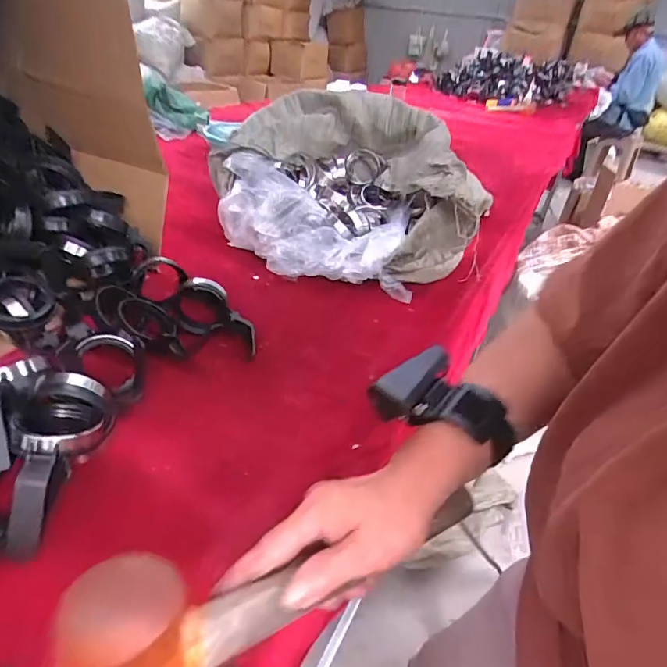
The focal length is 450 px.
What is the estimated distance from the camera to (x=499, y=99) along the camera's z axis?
2.48m

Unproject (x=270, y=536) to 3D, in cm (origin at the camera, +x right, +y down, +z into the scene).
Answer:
(-3.7, 12.1, 26.8)

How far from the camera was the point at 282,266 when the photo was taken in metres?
0.73

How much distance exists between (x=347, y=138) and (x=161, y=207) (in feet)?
1.30

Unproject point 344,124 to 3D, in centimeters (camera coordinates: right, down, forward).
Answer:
(2.1, -41.0, 88.7)

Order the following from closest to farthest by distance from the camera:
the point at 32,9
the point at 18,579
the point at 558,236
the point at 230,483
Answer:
the point at 18,579 → the point at 230,483 → the point at 32,9 → the point at 558,236

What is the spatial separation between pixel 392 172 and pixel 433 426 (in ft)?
2.06

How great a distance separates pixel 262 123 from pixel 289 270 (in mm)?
386

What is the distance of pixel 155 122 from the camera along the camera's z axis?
5.008 feet

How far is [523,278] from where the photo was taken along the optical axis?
130.3 cm

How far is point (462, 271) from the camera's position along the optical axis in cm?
78.5

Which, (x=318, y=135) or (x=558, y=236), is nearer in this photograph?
(x=318, y=135)

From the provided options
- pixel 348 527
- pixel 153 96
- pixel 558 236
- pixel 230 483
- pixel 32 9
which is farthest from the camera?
pixel 153 96

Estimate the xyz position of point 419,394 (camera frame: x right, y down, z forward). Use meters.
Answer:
(0.061, 0.043, 0.321)

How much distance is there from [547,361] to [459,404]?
0.06m

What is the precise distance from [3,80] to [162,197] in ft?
1.02

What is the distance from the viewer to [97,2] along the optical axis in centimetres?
58.6

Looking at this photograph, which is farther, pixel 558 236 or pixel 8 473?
pixel 558 236

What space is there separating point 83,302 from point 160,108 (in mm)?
1237

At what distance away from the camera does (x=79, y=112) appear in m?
0.75

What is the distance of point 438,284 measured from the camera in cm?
78.1

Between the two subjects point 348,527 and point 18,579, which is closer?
point 348,527

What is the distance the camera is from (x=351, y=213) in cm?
79.5
